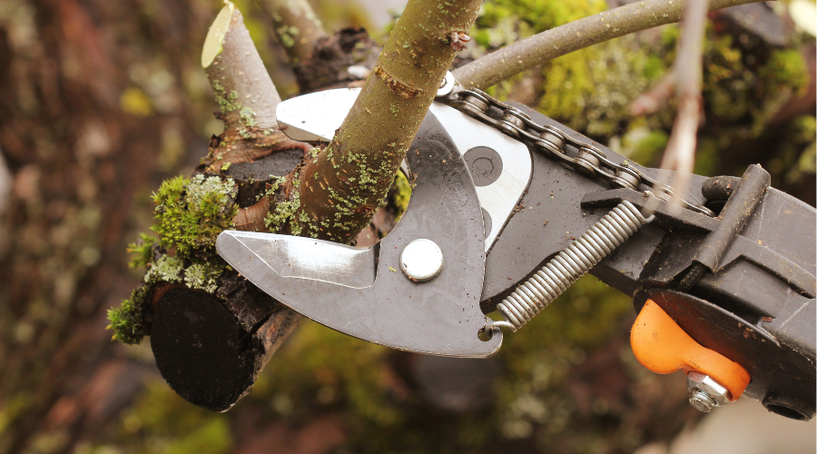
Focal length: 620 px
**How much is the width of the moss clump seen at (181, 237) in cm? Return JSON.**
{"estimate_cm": 2.6}

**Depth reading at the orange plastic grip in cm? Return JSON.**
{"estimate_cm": 18.5}

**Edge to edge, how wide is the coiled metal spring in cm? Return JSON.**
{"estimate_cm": 0.9}

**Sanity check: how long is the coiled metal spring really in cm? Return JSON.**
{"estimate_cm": 5.5}

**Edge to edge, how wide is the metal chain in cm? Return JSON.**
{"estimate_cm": 0.8}

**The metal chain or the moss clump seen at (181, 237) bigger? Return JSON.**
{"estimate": "metal chain"}

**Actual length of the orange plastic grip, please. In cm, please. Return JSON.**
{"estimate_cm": 3.8}

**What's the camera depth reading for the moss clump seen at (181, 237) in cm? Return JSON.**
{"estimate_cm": 19.1}

